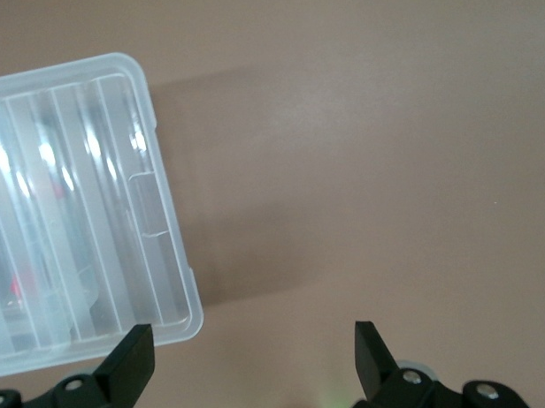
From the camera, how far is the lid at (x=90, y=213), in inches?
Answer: 18.7 inches
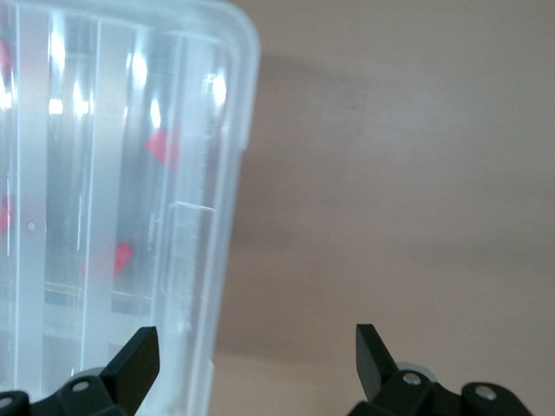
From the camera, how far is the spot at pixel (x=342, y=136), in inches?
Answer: 17.1 inches
